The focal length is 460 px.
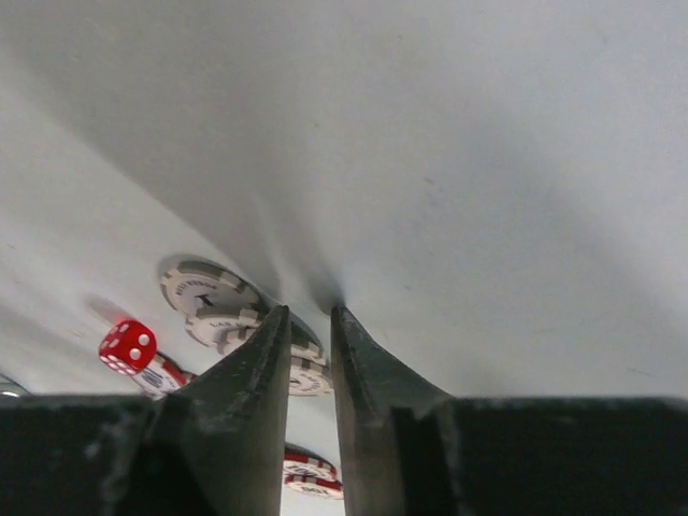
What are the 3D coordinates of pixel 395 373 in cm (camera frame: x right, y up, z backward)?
(1.0, -2.2, -9.0)

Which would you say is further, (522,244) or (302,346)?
(302,346)

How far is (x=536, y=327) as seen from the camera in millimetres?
129

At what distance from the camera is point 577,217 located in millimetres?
100

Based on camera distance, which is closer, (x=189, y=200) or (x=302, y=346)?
(x=189, y=200)

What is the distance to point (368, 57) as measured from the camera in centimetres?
8.6

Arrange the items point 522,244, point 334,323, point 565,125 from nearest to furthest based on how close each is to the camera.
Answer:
point 565,125 < point 522,244 < point 334,323

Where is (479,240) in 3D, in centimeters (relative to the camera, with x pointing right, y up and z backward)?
(3.2, 0.4, -11.1)

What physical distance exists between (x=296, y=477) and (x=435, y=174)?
23.0cm

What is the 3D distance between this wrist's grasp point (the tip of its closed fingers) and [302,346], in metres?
0.019

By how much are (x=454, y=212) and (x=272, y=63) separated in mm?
51

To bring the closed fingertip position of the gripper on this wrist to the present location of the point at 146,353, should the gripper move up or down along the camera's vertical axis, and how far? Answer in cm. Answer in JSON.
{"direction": "down", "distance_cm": 2.3}

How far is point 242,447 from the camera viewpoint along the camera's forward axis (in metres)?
0.070

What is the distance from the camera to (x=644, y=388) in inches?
5.36

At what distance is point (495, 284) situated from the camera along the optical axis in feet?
0.396

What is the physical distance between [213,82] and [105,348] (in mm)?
136

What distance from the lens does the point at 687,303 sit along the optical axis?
109 millimetres

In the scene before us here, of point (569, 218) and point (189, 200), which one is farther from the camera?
point (189, 200)

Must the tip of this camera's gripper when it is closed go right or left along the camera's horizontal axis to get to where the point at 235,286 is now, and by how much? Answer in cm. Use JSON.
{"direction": "left", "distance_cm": 2.4}

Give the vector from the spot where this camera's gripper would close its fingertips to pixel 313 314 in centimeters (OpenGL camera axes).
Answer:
(0.1, 0.0, -0.3)

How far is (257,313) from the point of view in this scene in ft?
0.511

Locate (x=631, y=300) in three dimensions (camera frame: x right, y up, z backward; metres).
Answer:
(0.067, -0.010, -0.113)

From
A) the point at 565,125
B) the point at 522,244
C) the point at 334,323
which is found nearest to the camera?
the point at 565,125

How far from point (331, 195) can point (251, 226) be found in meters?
0.029

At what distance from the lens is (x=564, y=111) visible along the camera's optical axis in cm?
8.5

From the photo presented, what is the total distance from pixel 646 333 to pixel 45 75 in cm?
16.2

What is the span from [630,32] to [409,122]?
0.038m
